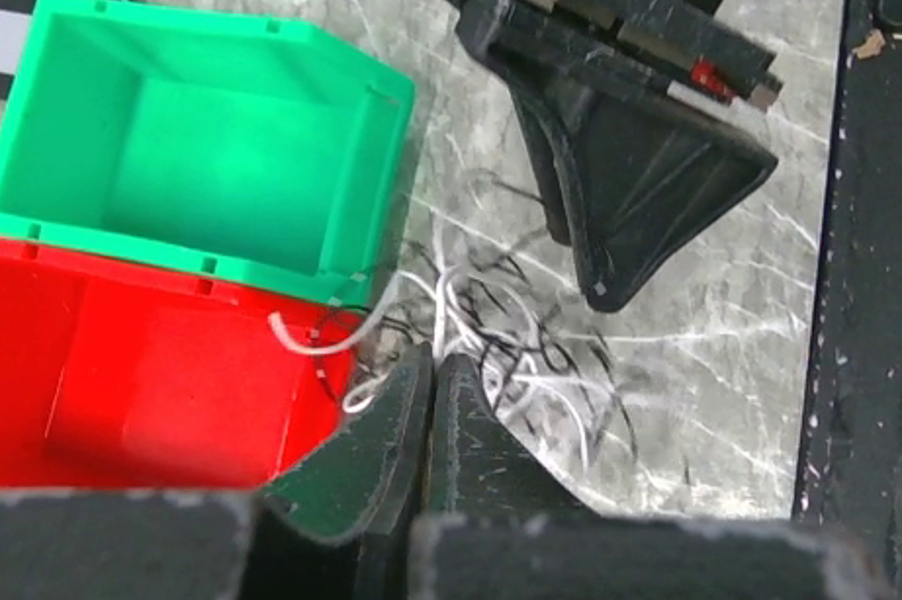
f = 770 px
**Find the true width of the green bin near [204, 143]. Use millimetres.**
119mm

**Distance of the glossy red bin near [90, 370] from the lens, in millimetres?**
416mm

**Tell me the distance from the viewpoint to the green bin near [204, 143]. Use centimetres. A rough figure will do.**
43cm

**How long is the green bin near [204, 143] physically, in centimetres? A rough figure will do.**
19cm

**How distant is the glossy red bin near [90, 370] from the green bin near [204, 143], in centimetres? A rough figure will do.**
14cm

